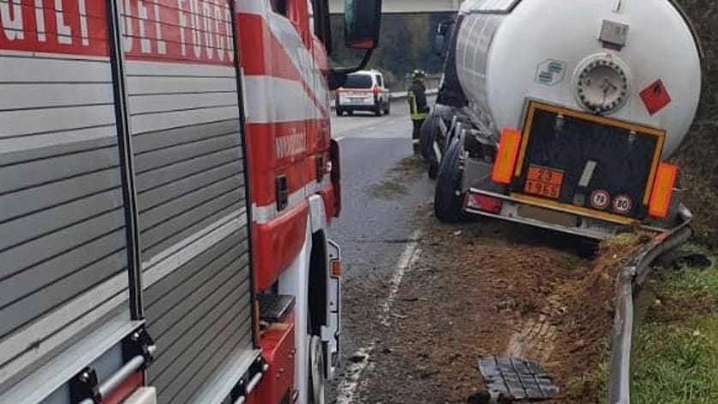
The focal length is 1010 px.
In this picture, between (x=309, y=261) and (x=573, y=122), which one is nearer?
(x=309, y=261)

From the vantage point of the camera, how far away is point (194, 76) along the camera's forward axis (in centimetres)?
297

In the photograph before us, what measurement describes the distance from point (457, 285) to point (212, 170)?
20.9 feet

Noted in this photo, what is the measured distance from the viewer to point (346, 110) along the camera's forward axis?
144 ft

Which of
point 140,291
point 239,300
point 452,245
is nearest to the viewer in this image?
point 140,291

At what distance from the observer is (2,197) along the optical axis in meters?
1.75

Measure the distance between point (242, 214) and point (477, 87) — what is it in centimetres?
831

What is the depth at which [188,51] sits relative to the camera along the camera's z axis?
2.92m

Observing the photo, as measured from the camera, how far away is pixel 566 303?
8594 mm

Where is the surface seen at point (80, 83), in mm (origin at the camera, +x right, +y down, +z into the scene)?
(-577, -245, 2082)

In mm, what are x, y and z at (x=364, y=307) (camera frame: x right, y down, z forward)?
(47, 887, 8469)

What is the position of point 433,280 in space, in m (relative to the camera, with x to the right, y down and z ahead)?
(0.71, 0.74, 9.46)

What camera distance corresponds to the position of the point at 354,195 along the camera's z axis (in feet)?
51.1

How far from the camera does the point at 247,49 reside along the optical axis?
11.8 ft

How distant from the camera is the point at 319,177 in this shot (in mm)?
5223

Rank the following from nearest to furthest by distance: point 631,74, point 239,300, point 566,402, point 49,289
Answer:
point 49,289 < point 239,300 < point 566,402 < point 631,74

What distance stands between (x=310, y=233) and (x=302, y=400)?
76 cm

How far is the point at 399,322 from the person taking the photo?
8023 millimetres

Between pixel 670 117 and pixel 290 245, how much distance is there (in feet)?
21.6

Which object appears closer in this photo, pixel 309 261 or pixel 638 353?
pixel 309 261

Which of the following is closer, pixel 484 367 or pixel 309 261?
pixel 309 261

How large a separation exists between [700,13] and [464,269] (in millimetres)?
10133

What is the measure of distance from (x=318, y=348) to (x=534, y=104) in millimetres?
5345
